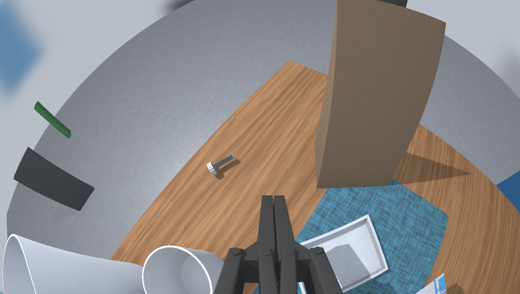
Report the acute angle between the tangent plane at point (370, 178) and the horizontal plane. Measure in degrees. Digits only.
72
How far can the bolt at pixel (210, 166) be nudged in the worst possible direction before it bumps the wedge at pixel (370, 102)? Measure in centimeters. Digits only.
11.4
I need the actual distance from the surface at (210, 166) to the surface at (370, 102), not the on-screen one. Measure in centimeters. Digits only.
20.8
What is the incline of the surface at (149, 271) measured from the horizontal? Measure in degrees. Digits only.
87
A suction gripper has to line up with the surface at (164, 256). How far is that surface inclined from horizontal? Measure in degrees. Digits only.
86
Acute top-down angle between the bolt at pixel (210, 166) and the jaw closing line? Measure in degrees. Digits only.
32
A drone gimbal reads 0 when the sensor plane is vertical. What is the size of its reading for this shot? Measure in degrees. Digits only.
60
